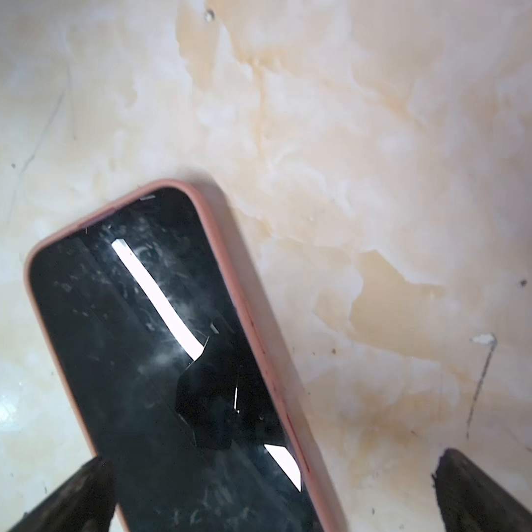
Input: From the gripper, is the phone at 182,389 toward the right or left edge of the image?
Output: Left.
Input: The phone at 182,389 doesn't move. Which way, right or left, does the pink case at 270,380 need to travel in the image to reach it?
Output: Left.
